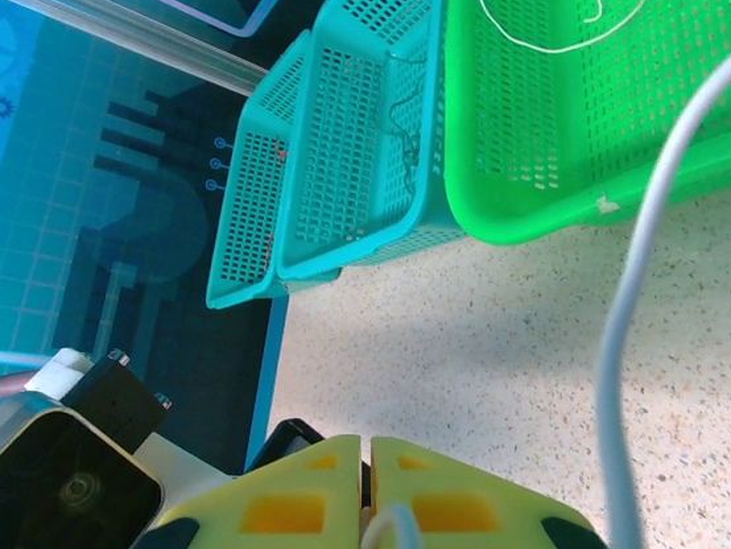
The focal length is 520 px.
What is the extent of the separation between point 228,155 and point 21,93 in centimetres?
29.5

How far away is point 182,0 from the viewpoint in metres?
0.718

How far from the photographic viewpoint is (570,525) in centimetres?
6.2

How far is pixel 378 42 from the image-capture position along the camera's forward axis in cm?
64.1

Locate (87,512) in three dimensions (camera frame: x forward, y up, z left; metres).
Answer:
(0.121, -0.057, 0.066)

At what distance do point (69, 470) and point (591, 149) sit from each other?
0.365 meters

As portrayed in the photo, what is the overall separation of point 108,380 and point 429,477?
0.089 meters

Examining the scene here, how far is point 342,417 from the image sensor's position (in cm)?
57.9

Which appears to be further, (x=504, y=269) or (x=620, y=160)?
(x=504, y=269)

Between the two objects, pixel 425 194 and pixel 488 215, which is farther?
pixel 425 194

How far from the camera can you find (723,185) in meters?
0.275

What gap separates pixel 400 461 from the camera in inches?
3.17

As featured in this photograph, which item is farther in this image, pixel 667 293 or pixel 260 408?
pixel 260 408

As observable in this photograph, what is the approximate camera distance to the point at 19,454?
11.2cm

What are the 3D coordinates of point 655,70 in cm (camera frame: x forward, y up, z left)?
(33.7, 13.4, -19.1)

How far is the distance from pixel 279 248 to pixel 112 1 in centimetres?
49.0

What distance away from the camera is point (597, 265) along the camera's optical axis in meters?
0.348

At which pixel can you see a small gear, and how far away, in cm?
(0, 107), 68.6 cm
